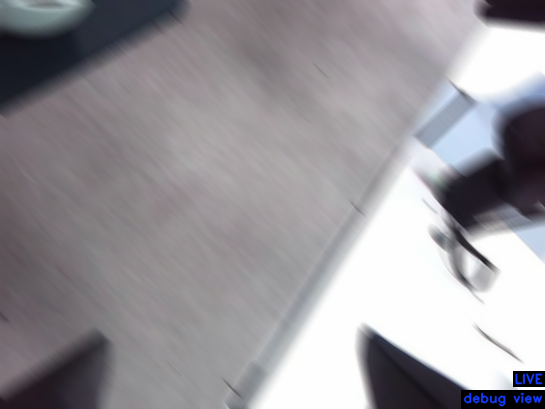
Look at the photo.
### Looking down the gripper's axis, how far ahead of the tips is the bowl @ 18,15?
22.2 cm

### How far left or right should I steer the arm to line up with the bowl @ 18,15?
left: 14.4 cm

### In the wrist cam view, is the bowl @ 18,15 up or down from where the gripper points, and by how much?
up: 10.4 cm

